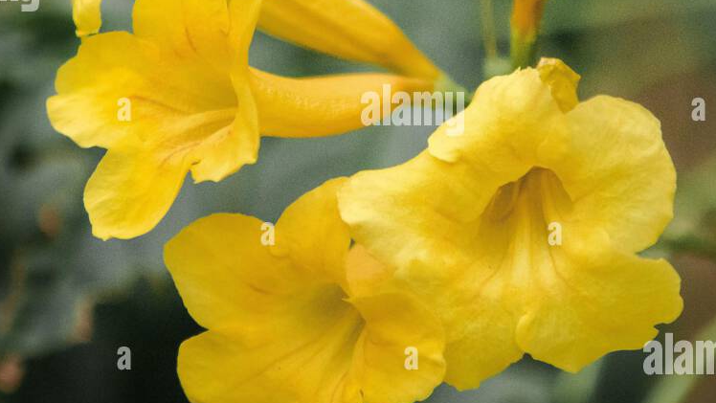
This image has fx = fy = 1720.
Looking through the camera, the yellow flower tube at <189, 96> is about 21.3 cm away.
